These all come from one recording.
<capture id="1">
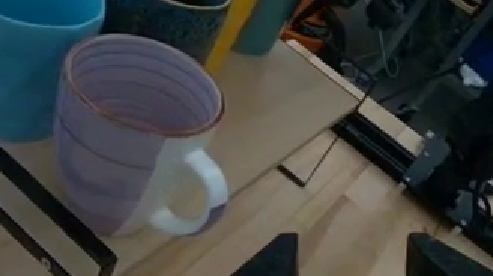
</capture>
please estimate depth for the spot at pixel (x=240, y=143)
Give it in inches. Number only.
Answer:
17.0
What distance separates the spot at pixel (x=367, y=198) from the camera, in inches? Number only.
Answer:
27.2
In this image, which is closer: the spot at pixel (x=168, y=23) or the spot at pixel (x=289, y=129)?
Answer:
spot at pixel (x=168, y=23)
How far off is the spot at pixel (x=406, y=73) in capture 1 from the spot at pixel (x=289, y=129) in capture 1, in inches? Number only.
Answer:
120.1
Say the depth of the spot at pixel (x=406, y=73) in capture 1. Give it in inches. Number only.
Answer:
129.9
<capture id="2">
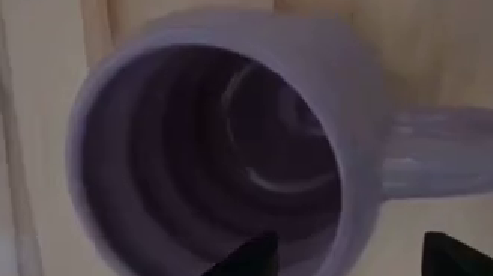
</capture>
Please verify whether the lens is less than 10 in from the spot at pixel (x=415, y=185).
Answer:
yes
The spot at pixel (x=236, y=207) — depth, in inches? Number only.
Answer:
7.6
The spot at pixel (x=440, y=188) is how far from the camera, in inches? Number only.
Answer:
5.2
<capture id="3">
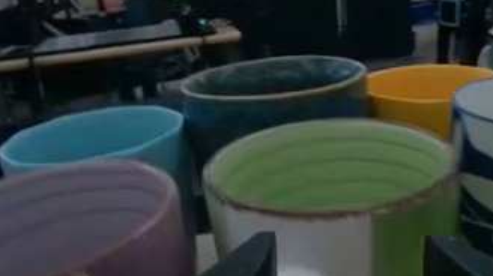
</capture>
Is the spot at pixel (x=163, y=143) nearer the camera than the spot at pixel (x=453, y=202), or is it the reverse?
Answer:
spot at pixel (x=453, y=202)
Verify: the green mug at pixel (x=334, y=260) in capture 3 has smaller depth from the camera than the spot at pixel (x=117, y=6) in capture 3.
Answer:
yes
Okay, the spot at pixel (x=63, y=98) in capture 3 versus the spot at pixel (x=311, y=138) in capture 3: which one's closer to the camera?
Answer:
spot at pixel (x=311, y=138) in capture 3
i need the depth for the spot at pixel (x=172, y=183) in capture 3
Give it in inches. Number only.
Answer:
6.6
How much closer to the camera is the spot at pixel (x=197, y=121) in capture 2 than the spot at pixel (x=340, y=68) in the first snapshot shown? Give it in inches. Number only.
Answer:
106.0
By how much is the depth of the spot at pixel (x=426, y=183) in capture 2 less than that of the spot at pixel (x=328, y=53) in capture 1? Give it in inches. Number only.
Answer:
103.9
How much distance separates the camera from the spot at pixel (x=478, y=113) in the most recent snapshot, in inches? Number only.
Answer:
7.7
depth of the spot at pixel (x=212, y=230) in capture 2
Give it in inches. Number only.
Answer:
6.9
